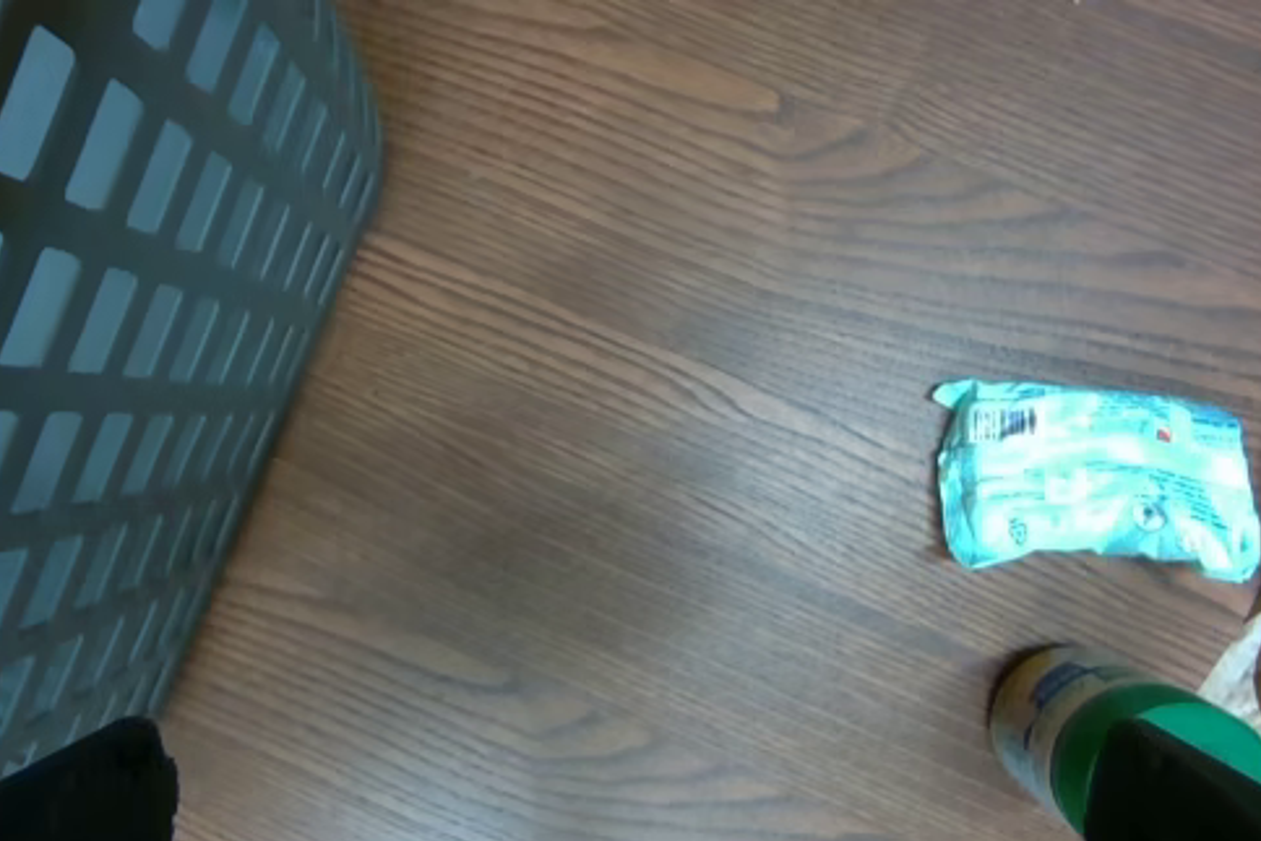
The true width of the green packet is 6.5 centimetres.
Between the green packet and the grey basket, the object deeper in the scene is the green packet.
